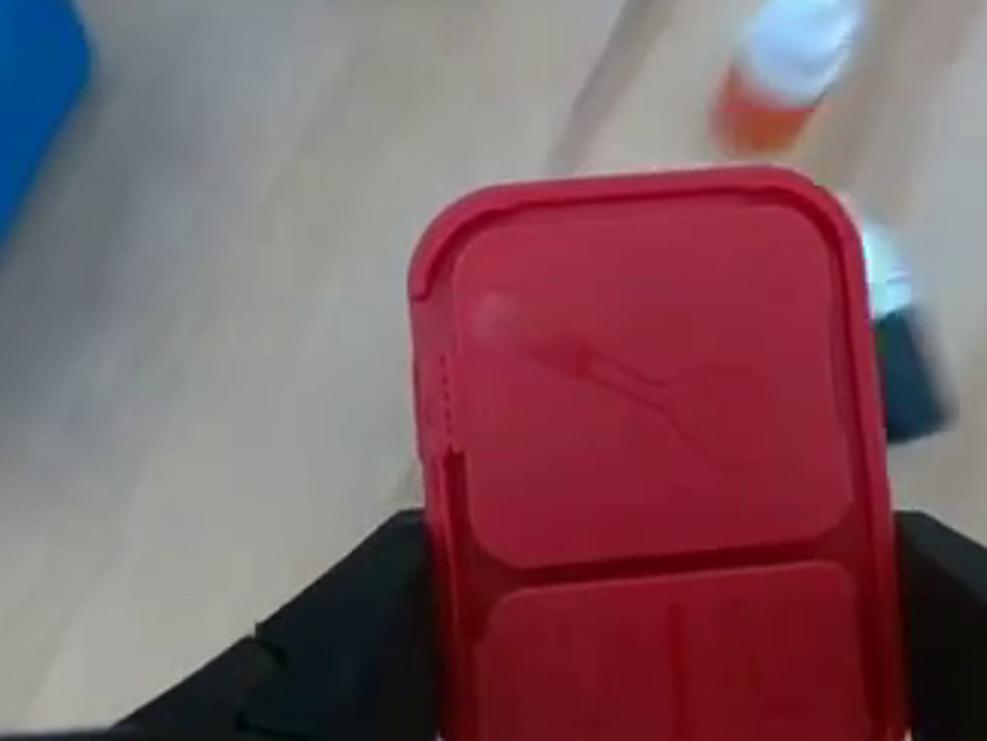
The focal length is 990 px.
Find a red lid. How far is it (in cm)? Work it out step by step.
Pixel: (645, 429)
Edges: (425, 523), (888, 483)
Span in pixels = sqrt((888 - 425)**2 + (523 - 483)**2) = 465 px
True span ~ 4.5 cm
Depth = focal length * true span / span in pixels = 990 * 4.5 / 465 = 9.6 cm
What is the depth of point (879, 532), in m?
0.096
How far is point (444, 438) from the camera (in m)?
0.095
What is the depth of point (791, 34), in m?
0.161
